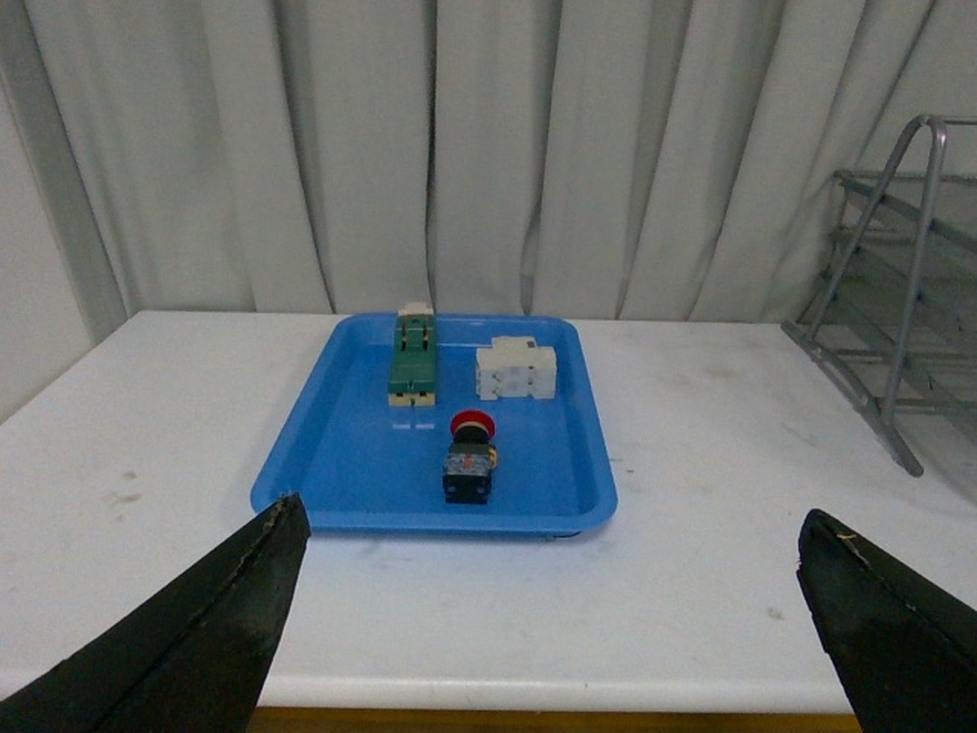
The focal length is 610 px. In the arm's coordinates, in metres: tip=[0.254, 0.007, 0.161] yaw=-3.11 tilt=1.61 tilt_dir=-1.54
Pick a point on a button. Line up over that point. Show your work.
Button: at (470, 455)
Where the gripper would land: below the picture
Gap right in the picture ≈ -0.014 m
Gap up in the picture ≈ 0.306 m
Picture right, in the arm's axes = (cos(yaw), sin(yaw)) = (cos(-3.11), sin(-3.11)) = (-1.000, -0.032)
Picture up, in the arm's axes = (-sin(yaw), cos(yaw)) = (0.032, -1.000)
Move = gap right × picture right + gap up × picture up = -0.014 × (-1.000, -0.032) + 0.306 × (0.032, -1.000) = (0.024, -0.306) m
Target = tip + move = (0.254, 0.007) + (0.024, -0.306) = (0.278, -0.299) m
Distance to move = √(0.024² + (-0.306)²) = 0.307 m
Lined up to begin with (within 0.02 m)? 0.307 ≥ 0.02, so no
